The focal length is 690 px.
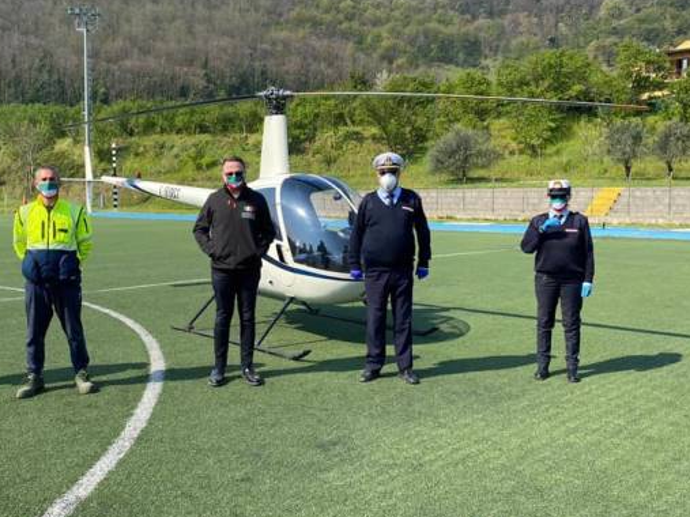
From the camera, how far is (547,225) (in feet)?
21.0

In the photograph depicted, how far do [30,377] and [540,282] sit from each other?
468 cm

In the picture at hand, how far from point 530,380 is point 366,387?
1560 mm

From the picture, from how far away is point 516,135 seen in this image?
6034 cm

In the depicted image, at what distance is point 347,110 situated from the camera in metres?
76.3

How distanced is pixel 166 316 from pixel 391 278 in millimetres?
4375

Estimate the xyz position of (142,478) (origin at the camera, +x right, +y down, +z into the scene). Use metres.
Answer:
(-1.23, 1.33, 4.12)

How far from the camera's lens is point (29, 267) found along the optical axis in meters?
5.79

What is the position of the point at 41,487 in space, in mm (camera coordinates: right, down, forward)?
(-1787, 1351, 3960)

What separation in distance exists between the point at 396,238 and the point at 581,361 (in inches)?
102

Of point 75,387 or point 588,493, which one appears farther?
point 75,387

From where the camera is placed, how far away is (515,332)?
870 cm

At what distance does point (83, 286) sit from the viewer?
1255cm

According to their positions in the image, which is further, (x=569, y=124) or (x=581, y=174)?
(x=569, y=124)

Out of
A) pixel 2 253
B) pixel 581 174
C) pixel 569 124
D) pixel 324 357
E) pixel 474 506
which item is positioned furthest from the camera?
pixel 569 124

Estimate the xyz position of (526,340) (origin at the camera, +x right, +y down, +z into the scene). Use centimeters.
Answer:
(212, 97, 825)

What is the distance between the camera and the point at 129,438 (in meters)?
4.81

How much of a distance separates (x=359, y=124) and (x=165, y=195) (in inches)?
2566

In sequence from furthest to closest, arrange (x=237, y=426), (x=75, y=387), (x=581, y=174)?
1. (x=581, y=174)
2. (x=75, y=387)
3. (x=237, y=426)

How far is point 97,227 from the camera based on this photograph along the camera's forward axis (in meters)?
31.7

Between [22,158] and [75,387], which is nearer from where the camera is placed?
[75,387]

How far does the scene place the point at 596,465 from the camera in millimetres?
4497

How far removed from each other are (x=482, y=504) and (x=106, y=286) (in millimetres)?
10111
